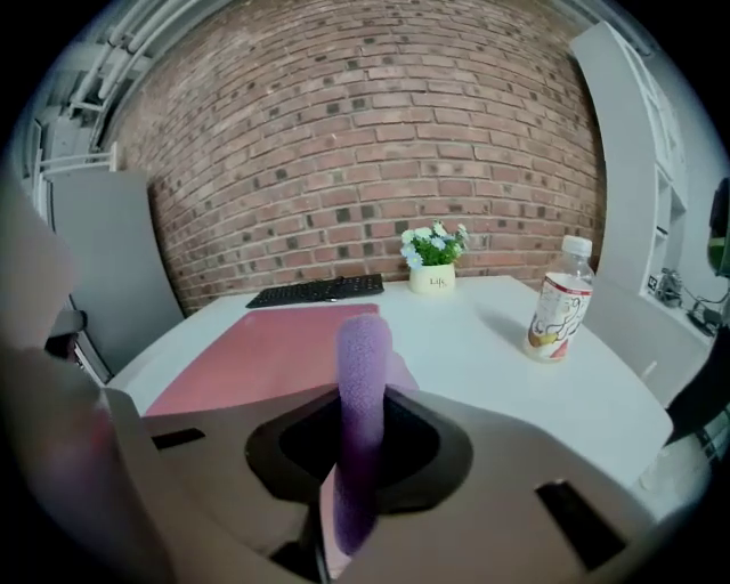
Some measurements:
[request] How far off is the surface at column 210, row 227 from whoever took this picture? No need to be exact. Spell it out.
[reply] Five hundred thirty-eight millimetres.
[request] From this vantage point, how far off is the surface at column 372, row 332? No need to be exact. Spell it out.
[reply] Ninety-five millimetres.
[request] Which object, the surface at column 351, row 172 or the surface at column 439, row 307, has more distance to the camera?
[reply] The surface at column 351, row 172.
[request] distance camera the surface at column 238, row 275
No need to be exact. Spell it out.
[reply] Six hundred twenty-two millimetres.
